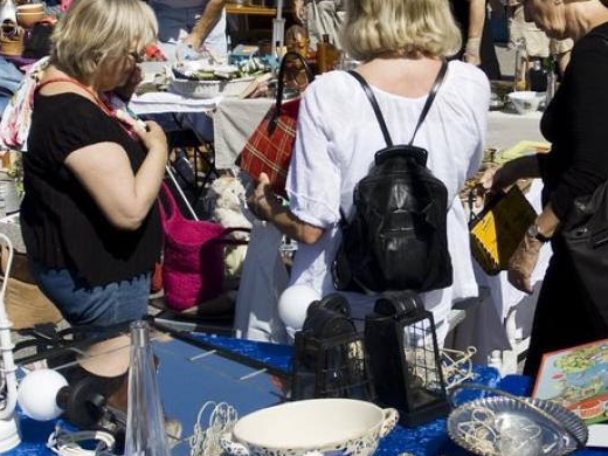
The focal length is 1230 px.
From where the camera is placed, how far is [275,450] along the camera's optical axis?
7.13 ft

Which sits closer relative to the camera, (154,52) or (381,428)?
(381,428)

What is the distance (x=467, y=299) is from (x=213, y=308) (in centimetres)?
137

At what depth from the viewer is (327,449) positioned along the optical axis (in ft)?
7.06

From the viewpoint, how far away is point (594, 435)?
2340mm

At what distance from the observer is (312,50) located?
6.30 metres

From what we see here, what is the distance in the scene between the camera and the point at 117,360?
2.62 meters

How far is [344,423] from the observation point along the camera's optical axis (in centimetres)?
230

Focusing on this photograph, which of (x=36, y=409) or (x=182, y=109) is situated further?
(x=182, y=109)

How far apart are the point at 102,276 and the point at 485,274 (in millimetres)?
1218

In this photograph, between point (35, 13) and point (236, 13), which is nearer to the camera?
point (35, 13)

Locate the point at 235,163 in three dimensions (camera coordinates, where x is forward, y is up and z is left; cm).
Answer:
(583, 31, 32)

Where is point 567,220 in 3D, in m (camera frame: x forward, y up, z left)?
(3.00, 0.02, -0.65)

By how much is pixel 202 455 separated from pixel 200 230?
2.28m

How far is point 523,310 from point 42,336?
1.72 metres

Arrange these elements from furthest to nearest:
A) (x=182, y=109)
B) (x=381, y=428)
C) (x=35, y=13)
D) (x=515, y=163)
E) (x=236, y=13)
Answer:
(x=236, y=13)
(x=35, y=13)
(x=182, y=109)
(x=515, y=163)
(x=381, y=428)

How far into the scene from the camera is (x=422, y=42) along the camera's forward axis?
319 centimetres

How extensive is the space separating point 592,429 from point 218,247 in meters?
2.39

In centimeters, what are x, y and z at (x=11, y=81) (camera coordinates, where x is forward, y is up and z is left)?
(694, 81, 161)

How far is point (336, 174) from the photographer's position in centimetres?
313

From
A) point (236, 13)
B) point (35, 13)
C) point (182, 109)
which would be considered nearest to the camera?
point (182, 109)

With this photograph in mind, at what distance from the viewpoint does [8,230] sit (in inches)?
248

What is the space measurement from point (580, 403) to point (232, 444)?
682 millimetres
